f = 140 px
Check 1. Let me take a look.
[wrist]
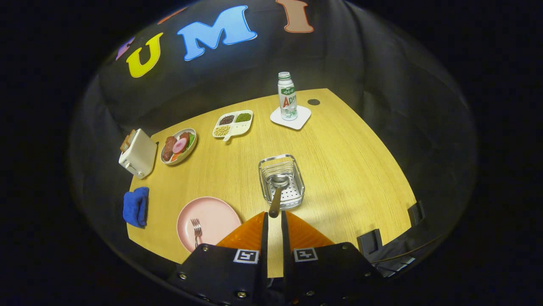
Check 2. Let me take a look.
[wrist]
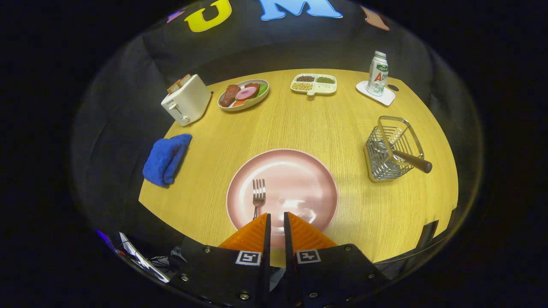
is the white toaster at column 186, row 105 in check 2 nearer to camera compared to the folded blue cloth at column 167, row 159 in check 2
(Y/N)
N
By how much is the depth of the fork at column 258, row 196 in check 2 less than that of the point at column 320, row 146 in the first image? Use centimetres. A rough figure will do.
15 centimeters
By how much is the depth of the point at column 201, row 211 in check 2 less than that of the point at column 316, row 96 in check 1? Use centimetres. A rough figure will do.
33 centimeters
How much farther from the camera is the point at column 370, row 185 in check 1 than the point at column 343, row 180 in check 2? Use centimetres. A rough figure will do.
4 centimeters
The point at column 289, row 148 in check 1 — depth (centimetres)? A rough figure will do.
41 centimeters
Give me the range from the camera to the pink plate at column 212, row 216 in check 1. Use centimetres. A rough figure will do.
28 centimeters
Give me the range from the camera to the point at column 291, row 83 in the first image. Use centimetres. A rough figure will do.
37 centimeters
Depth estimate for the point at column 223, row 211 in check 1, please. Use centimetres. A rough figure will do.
29 centimeters
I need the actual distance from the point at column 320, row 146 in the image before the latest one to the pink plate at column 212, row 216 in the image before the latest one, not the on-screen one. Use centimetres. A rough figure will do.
38 centimeters
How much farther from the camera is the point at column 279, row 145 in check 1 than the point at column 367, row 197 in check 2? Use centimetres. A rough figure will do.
21 centimeters
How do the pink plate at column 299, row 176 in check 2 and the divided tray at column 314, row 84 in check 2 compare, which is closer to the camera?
The pink plate
